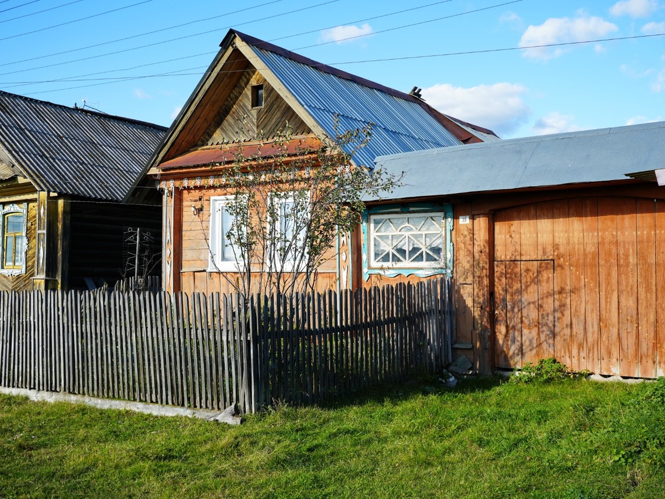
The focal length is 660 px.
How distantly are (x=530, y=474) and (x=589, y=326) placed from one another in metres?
3.90

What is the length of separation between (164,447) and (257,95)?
868 cm

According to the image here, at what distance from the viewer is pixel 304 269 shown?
1127 centimetres

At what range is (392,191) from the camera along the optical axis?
384 inches

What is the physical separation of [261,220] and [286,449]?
374 centimetres

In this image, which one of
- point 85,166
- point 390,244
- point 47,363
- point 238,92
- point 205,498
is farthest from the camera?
point 85,166

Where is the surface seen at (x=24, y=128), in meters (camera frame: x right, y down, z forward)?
(-8.00, -3.15, 17.16)

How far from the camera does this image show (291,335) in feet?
23.5

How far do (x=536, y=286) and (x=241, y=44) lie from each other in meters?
7.03

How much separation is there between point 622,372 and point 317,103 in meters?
7.10

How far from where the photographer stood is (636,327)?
27.3 ft

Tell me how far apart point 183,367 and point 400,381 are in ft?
9.70

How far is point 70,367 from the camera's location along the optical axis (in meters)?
8.32

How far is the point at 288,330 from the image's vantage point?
7.15 meters

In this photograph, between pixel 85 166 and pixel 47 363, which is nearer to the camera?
pixel 47 363

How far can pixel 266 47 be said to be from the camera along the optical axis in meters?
13.1

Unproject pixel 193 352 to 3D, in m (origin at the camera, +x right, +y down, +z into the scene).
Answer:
(-1.53, 1.13, 7.27)

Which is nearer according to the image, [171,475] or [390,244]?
[171,475]

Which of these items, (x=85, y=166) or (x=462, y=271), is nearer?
(x=462, y=271)

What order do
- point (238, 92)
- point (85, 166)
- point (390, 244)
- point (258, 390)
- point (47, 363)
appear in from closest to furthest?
point (258, 390)
point (47, 363)
point (390, 244)
point (238, 92)
point (85, 166)

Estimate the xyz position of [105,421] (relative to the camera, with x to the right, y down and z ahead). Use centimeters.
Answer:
(-246, 186, 715)

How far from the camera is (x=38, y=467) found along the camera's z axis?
18.6 ft

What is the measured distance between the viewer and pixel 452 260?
31.9ft
